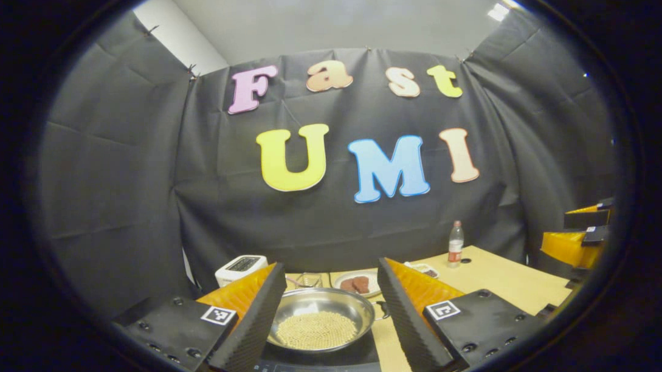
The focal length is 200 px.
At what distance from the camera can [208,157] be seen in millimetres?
892

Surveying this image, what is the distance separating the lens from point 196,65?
1.014 meters

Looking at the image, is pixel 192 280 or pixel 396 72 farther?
pixel 396 72

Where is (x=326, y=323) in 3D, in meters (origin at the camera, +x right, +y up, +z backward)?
(-0.006, -0.420, -0.395)

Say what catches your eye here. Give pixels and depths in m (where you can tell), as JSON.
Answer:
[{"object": "black induction cooktop", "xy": [324, 369]}, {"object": "steel pot", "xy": [324, 315], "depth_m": 0.428}]

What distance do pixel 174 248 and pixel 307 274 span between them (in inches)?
27.13

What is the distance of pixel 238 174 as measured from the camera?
88.9 centimetres

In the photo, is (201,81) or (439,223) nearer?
(439,223)

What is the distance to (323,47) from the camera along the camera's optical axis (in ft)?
7.189

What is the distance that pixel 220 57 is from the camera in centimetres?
198.9

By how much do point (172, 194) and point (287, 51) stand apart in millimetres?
2793

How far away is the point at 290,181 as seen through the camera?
889 millimetres

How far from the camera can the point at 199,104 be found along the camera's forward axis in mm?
933

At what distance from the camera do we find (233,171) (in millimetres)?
889

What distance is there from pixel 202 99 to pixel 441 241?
5.595 feet

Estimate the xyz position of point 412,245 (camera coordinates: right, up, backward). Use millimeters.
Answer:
(406, -340, -865)

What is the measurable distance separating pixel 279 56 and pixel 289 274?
59.75 inches
